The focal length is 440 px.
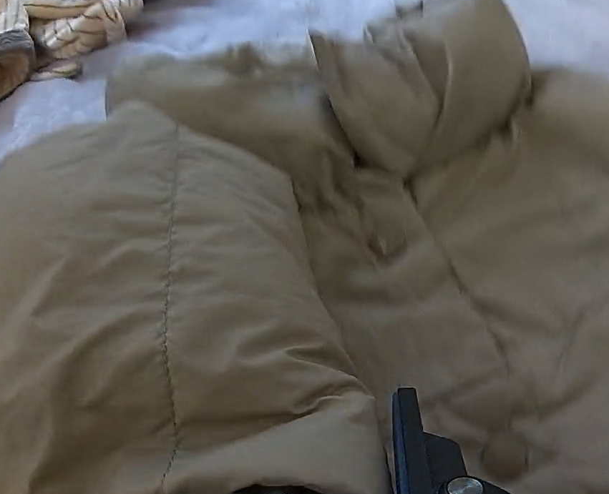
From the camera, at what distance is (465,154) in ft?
0.619

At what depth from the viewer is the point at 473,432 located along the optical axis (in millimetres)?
121

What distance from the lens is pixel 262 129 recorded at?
17.3 centimetres

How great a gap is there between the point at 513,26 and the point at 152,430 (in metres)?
0.228

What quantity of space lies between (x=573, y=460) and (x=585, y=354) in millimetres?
40

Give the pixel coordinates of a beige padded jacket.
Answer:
[552,259]

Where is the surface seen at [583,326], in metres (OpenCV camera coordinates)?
(0.101, 0.028, 0.135)

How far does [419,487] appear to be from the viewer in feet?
0.223

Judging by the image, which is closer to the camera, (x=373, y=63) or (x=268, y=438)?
(x=268, y=438)

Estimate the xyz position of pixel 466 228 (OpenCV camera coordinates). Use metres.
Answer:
(0.065, -0.008, 0.170)

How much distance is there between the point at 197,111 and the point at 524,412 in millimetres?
169

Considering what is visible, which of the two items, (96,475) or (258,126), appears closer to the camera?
(96,475)

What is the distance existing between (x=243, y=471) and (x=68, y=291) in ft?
0.202

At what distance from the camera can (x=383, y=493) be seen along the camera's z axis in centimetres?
7.4

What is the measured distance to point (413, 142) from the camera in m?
0.180

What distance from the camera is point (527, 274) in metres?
0.153

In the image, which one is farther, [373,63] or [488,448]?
[373,63]

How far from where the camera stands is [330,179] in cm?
17.7
